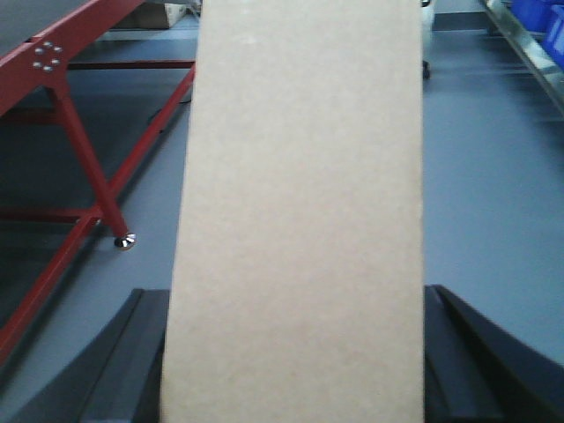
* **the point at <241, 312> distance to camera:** 8.2 centimetres.
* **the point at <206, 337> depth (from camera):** 8.1 centimetres.
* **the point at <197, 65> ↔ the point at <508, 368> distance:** 8.1 centimetres.
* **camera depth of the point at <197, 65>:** 9.3 centimetres.
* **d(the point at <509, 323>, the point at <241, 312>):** 141.3 centimetres.
